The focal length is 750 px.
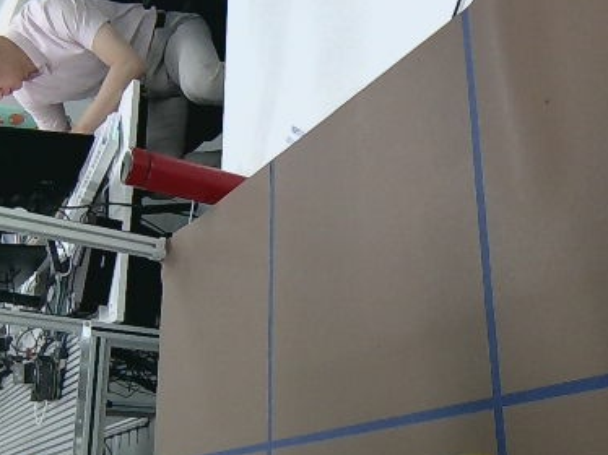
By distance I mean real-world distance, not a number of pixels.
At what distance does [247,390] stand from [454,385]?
0.414 m

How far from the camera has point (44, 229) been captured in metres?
1.284

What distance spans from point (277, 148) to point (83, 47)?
1338 mm

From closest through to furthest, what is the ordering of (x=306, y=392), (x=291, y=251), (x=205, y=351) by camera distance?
1. (x=306, y=392)
2. (x=291, y=251)
3. (x=205, y=351)

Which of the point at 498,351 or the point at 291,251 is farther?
the point at 291,251

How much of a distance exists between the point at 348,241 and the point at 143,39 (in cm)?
177.6

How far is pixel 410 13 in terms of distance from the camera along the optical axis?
41.58 inches

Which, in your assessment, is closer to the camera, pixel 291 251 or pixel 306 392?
pixel 306 392

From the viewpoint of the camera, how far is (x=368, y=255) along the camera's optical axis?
2.769ft

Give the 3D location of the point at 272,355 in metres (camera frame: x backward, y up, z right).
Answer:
(-0.988, -0.169, -0.042)

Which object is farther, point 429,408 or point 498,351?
point 429,408

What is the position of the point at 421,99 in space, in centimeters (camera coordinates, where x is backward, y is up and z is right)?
(-81.2, 13.7, 12.7)

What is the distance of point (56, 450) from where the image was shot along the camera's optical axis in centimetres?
194.7

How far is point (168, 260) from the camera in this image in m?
1.381

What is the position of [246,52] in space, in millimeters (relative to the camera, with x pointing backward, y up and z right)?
(-1522, 344, -112)

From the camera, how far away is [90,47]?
2.362 meters

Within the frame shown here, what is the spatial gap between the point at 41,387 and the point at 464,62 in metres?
1.663

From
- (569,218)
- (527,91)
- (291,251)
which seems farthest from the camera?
(291,251)

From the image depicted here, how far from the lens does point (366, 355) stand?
81.0 cm

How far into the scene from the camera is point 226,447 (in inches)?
41.38

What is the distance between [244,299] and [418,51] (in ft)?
1.461

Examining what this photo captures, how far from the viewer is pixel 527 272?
631 millimetres

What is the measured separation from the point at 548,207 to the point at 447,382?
0.621ft
